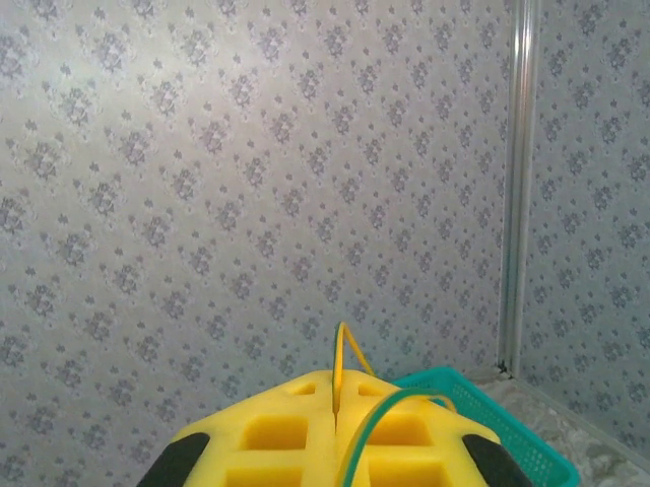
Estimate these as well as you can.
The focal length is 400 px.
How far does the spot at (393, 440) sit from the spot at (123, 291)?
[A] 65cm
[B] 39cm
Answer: [A] 65cm
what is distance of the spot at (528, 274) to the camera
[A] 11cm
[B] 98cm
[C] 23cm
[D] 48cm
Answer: [B] 98cm
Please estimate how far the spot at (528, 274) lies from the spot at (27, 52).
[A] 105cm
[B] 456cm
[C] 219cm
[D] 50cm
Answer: [A] 105cm
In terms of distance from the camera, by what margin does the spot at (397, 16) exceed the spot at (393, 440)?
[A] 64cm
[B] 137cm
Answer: [A] 64cm
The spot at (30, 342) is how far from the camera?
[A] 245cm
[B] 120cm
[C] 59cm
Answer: [C] 59cm
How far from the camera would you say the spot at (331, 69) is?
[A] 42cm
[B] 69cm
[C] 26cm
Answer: [B] 69cm
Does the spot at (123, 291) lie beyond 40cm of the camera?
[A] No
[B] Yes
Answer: [B] Yes
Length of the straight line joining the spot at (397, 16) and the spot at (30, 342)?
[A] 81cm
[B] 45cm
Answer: [A] 81cm
